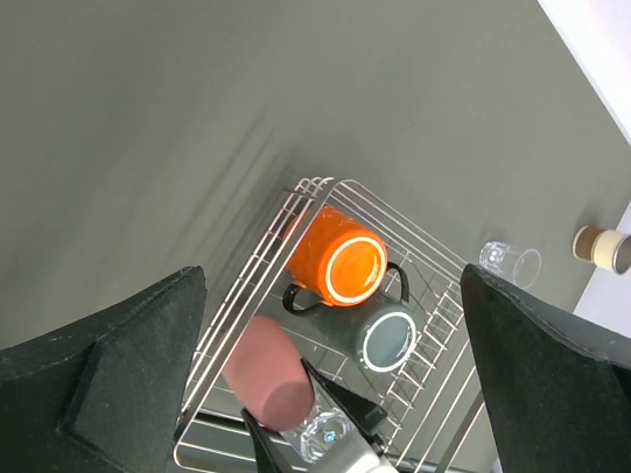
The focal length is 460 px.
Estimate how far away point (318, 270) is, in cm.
43.7
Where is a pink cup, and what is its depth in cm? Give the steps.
Location: (265, 373)
Endpoints: (242, 336), (300, 423)
Size in the image = √((300 − 242)² + (423 − 336)²) = 105 px
Actual size ≈ 9.8 cm
Depth = focal length × actual size / size in the image = 460 × 9.8 / 105 = 42.9 cm
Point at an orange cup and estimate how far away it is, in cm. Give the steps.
Location: (339, 258)
Endpoints: (319, 295), (362, 226)
Size in the image = √((362 − 319)² + (295 − 226)²) = 81 px
Actual size ≈ 8.0 cm
Depth = focal length × actual size / size in the image = 460 × 8.0 / 81 = 45.4 cm
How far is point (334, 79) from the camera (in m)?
0.52
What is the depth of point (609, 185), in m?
0.88
